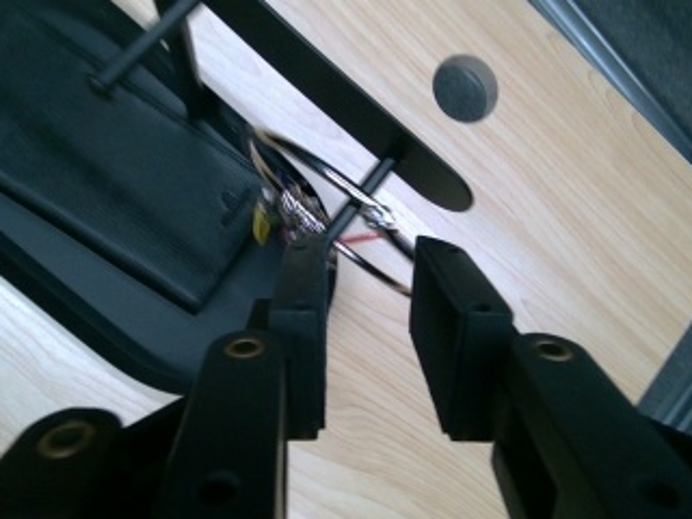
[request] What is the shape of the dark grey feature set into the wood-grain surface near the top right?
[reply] Round, like a circle
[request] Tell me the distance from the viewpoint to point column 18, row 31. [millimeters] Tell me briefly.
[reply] The camera is 276 millimetres from point column 18, row 31.
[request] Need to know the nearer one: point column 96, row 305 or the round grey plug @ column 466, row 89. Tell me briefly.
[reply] Point column 96, row 305 is the nearer one.
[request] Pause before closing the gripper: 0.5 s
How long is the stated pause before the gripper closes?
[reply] The stated pause before the gripper closes is 0.5 s.
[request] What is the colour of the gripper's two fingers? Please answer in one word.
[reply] Black
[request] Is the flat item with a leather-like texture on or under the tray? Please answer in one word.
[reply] On
